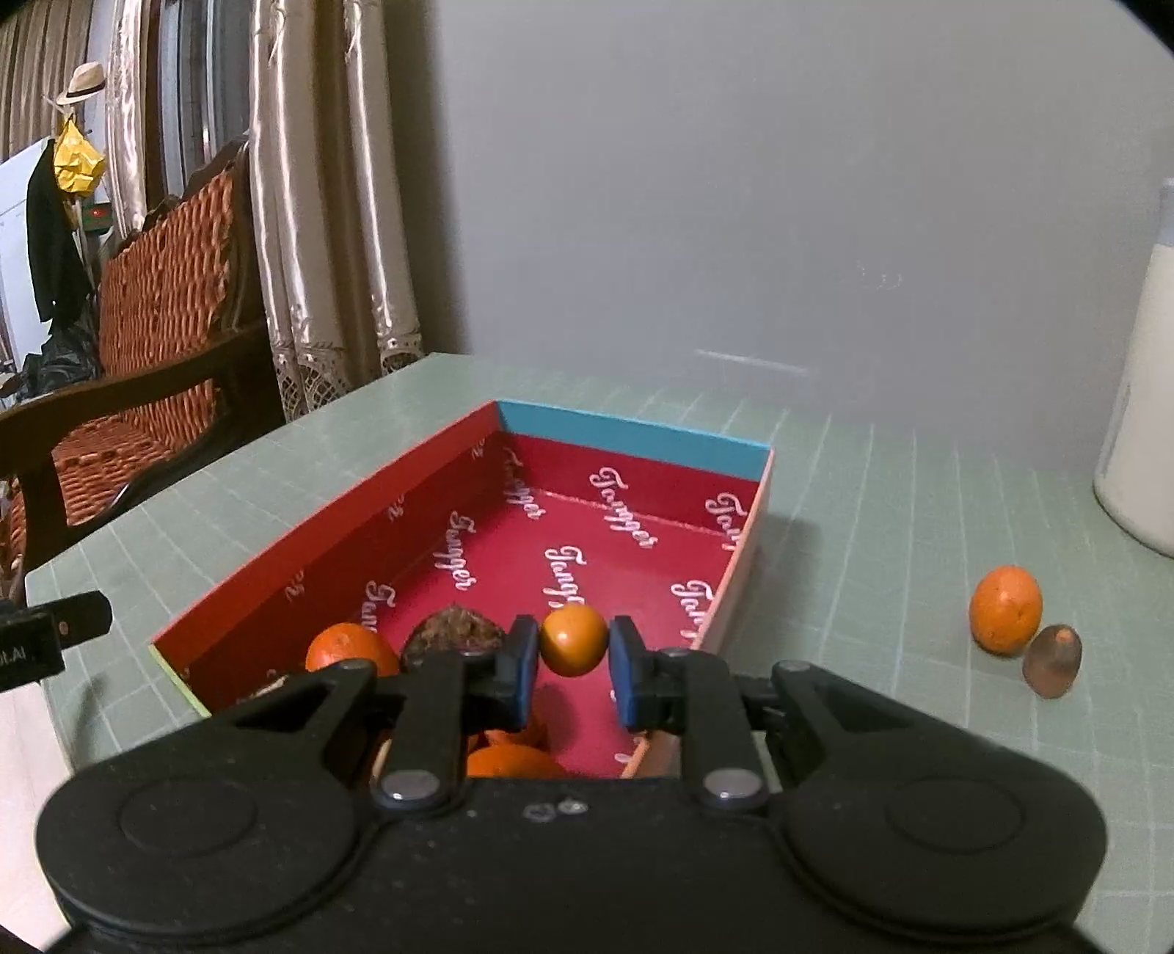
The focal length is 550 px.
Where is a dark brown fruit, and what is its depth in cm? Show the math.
Location: (453, 629)
Edge pixels: (405, 642), (495, 623)
Span in pixels = sqrt((495 - 405)**2 + (642 - 623)**2) = 92 px
Physical span ~ 3.7 cm
Depth = focal length * physical span / span in pixels = 550 * 3.7 / 92 = 22.1 cm
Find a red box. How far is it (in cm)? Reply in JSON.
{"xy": [630, 438], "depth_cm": 29.5}
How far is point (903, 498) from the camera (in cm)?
31.7
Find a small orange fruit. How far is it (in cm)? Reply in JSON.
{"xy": [573, 641], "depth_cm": 12.6}
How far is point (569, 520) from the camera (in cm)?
31.3
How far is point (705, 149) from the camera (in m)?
0.424
